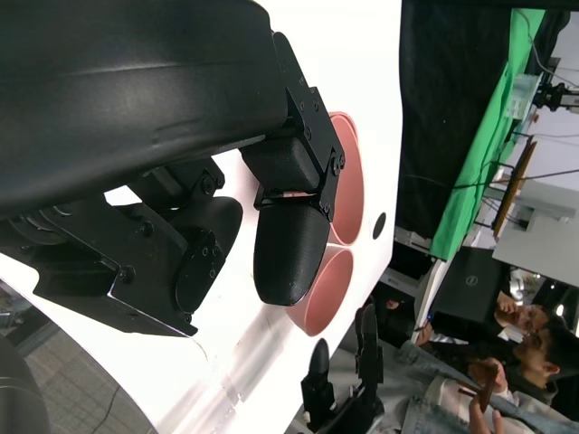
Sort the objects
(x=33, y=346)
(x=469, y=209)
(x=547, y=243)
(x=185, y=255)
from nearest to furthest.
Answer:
(x=185, y=255), (x=33, y=346), (x=469, y=209), (x=547, y=243)

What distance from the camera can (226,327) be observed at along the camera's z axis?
399 mm

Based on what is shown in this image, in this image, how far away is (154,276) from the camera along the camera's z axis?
8.8 cm

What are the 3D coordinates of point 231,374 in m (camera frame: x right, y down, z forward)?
(-0.079, 0.197, 0.446)

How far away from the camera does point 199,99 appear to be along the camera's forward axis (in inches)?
2.76

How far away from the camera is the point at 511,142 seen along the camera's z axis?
1.237 metres

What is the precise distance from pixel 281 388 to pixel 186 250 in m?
0.577

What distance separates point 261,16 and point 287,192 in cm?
6.0

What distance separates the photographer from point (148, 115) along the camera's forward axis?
0.205 ft

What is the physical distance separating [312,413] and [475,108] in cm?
76.9

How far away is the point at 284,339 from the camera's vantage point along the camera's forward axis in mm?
545

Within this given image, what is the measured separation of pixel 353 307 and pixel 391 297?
1069 mm

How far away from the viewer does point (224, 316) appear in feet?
1.275

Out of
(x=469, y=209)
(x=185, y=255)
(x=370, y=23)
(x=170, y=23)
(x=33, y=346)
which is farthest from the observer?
(x=469, y=209)

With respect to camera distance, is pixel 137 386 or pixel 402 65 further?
pixel 402 65

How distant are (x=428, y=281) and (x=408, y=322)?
0.518 m

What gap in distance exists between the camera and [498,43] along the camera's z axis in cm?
73.1

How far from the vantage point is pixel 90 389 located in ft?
3.384

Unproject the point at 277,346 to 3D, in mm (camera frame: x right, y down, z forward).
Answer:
(-26, 193, 531)

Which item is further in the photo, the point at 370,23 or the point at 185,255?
the point at 370,23

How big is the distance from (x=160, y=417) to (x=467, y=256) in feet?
4.783

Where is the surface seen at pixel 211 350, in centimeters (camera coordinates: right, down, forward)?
(-9.1, 14.6, 39.0)
